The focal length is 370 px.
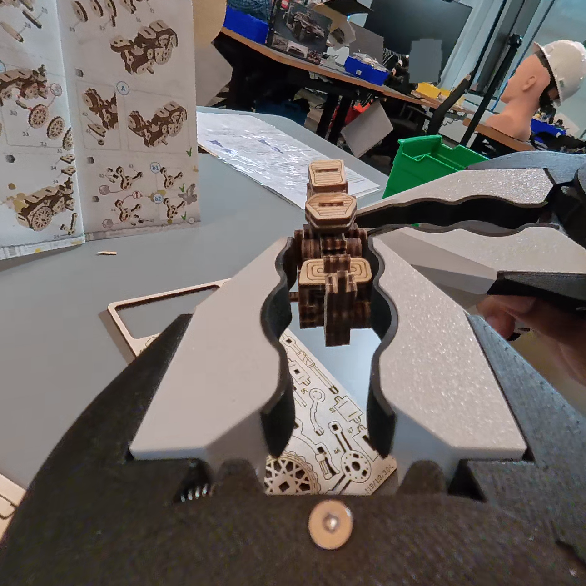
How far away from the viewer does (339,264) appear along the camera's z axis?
0.391 ft

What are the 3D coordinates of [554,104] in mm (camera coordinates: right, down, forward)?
(1067, -763, 1321)

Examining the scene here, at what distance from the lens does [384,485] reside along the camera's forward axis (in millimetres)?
184

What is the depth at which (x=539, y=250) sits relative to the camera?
0.459 feet

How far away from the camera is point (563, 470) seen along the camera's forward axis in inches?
2.23

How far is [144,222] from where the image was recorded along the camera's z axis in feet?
0.949

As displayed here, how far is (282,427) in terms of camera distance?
7.5 cm

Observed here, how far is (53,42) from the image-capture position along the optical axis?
214 mm

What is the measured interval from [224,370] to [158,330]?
0.154m

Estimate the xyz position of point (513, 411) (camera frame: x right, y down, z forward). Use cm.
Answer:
(4.3, 2.3, 6.6)

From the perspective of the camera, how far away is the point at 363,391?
22.8cm

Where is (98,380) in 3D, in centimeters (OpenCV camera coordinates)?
(-9.0, 4.1, 19.0)

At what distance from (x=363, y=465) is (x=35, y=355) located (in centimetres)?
16.7

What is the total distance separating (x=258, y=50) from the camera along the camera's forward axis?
2.011 meters
